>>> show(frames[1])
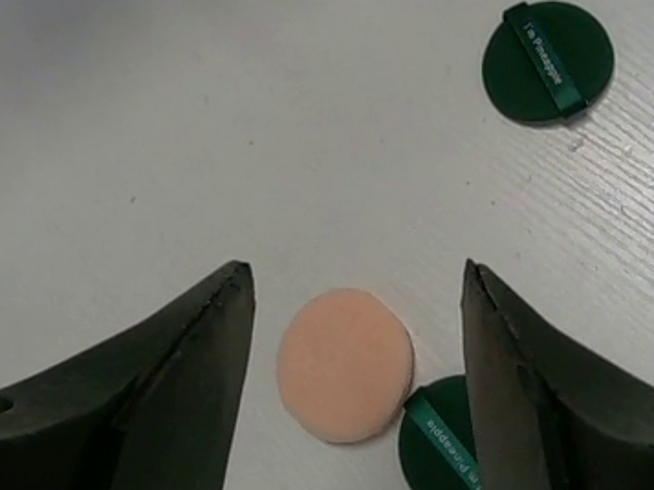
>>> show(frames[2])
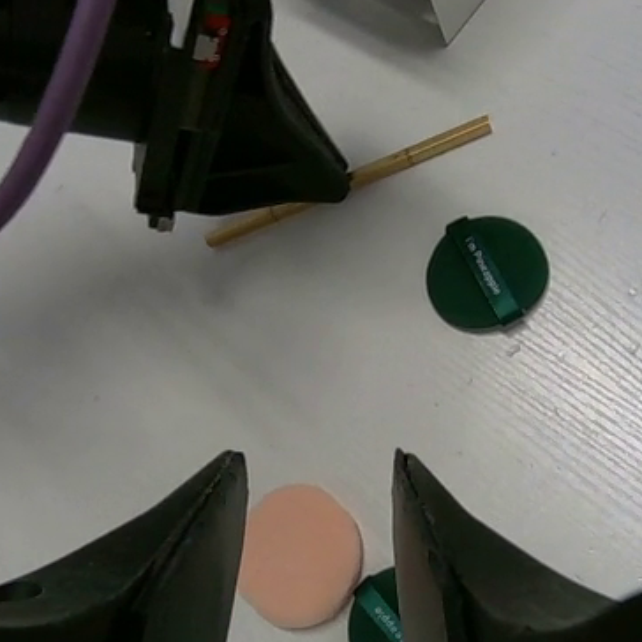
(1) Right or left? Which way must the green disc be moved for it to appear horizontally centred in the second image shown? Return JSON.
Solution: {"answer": "left"}
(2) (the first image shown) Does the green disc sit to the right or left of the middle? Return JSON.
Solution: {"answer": "right"}
